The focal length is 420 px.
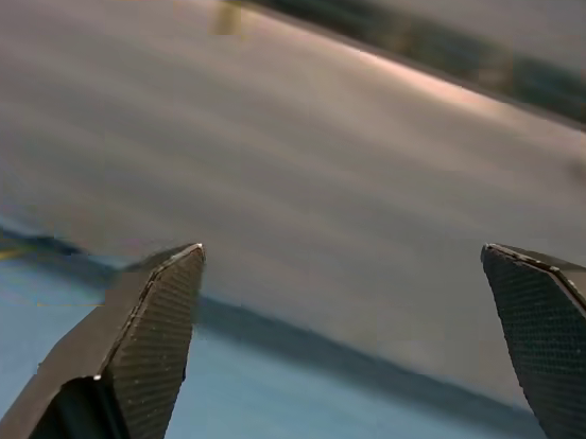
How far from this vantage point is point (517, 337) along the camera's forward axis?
0.088m

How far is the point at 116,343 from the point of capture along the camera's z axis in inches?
2.52

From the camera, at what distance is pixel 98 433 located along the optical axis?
63 millimetres

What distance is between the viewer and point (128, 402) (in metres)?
0.065

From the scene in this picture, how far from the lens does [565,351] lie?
70 millimetres

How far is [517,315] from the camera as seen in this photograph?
8.8 cm

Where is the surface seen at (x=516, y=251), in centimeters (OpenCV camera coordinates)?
(5.0, 0.7, 9.2)

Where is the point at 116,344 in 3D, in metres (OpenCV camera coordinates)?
(-0.027, 0.019, 0.064)

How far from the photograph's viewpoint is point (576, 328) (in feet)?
0.219

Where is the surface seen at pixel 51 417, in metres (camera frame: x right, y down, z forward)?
(-0.032, 0.027, 0.057)

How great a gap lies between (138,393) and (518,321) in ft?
0.249

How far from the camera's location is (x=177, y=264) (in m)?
0.089

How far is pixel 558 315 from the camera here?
72 millimetres
